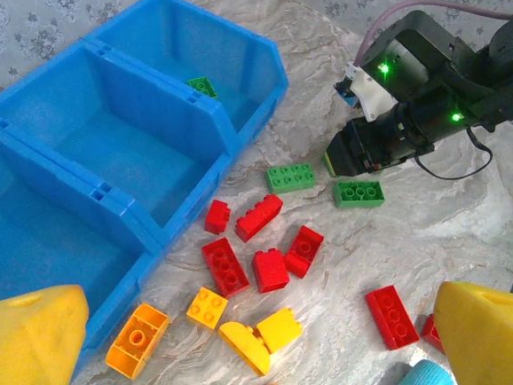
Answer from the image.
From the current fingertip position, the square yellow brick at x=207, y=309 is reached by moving 51mm to the left, 207mm down and 191mm forward.
